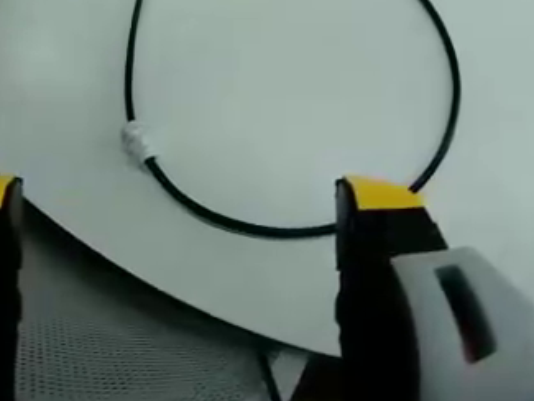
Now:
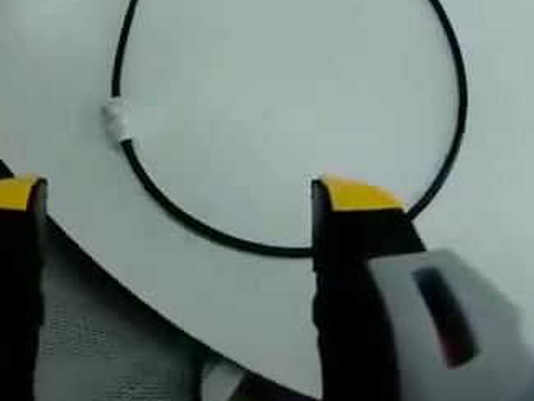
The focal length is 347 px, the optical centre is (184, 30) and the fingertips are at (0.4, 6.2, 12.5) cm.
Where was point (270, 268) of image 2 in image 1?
[300, 249]
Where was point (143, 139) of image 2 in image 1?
[164, 155]
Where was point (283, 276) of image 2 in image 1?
[312, 255]
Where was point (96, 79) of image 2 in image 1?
[108, 108]
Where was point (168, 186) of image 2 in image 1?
[195, 193]
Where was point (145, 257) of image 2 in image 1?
[183, 261]
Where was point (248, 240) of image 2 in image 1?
[277, 227]
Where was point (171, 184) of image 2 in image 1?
[197, 191]
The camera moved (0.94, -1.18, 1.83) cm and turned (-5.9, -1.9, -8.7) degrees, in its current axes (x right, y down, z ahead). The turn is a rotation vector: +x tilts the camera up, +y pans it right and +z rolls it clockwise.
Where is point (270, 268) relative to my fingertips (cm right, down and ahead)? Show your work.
In image 1: (300, 249)
Lens distortion: significant, but it mostly cancels in the depth
Without the rotation = (300, 249) rotated by (5.9, 1.9, 8.7) degrees = (275, 219)
Parallax in y = 219 - 268 = -49 px
Pixels from centre = 219 - 30 = 189 px
Depth = (focal length * move down - pixels from centre * move ahead) / parallax = (347 * (-1.18) - 189 * 1.83) / (-49) = (-409.46 - 345.87) / (-49) = -755.33 / (-49) = 15.4 cm
Right of the camera ≈ 4.8 cm
Down from the camera ≈ 13.1 cm
From the fingertips = (right, down, depth) - fingertips = (4.8, 13.1, 15.4) - (0.4, 6.2, 12.5) = (4.4, 6.9, 2.9) cm
Between the fingers? no
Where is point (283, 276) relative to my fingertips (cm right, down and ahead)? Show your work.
In image 1: (312, 255)
Lens distortion: significant, but it mostly cancels in the depth
Without the rotation = (312, 255) rotated by (5.9, 1.9, 8.7) degrees = (286, 226)
Parallax in y = 226 - 276 = -50 px
Pixels from centre = 226 - 30 = 196 px
Depth = (focal length * move down - pixels from centre * move ahead) / parallax = (347 * (-1.18) - 196 * 1.83) / (-50) = (-409.46 - 358.68) / (-50) = -768.14 / (-50) = 15.4 cm
Right of the camera ≈ 5.6 cm
Down from the camera ≈ 13.9 cm
From the fingertips = (right, down, depth) - fingertips = (5.6, 13.9, 15.4) - (0.4, 6.2, 12.5) = (5.2, 7.7, 2.9) cm
Between the fingers? no
